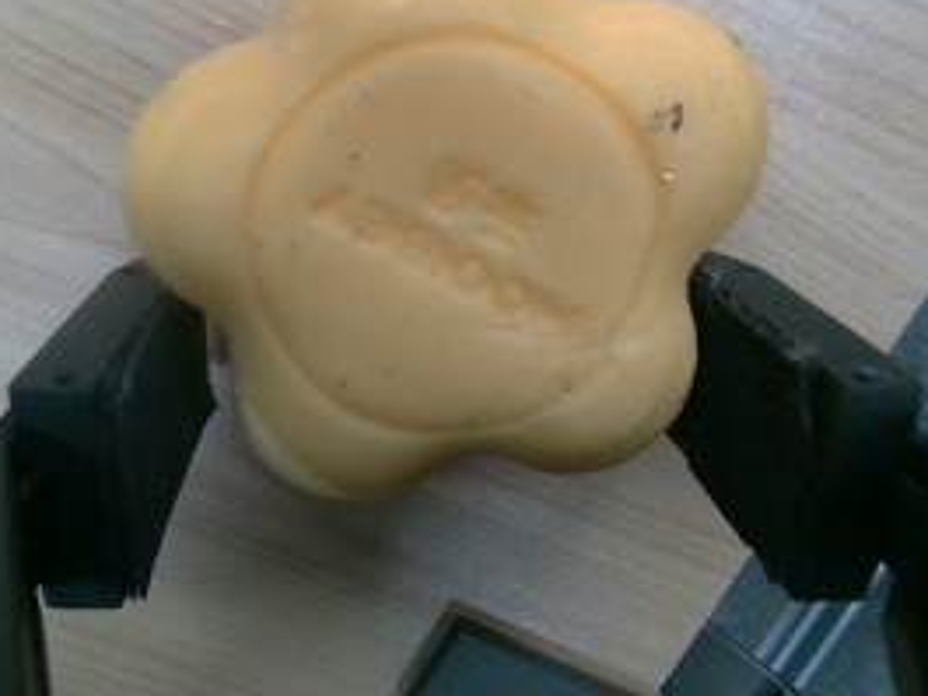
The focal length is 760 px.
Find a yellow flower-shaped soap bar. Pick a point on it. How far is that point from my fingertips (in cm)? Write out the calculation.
Where the fingertips would meet: at (447, 320), depth ≈ 11.2 cm
Yellow flower-shaped soap bar: at (442, 176), depth ≈ 6.1 cm
Ahead = object depth − fingertip depth = 6.1 − 11.2 = -5.1 cm
Right of the fingertips ≈ -0.4 cm
Down from the fingertips ≈ -1.4 cm
Total distance = √(ahead² + right² + down²) = √((-5.1)² + (-0.4)² + (-1.4)²) = 5.3 cm
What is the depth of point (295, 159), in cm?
6.1
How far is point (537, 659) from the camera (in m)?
0.124
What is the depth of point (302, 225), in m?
0.062
